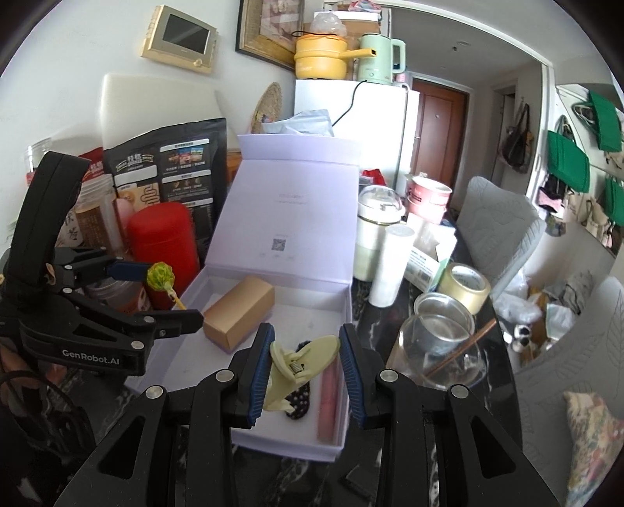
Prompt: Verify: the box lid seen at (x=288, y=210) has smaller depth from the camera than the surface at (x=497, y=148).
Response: Yes

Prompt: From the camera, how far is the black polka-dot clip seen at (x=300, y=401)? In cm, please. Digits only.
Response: 22

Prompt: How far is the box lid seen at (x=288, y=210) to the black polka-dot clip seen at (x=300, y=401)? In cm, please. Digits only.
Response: 27

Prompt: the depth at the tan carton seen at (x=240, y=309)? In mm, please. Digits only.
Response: 279

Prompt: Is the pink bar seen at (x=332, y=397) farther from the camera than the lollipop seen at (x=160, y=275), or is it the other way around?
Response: pink bar

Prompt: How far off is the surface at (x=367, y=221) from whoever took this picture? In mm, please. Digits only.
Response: 366

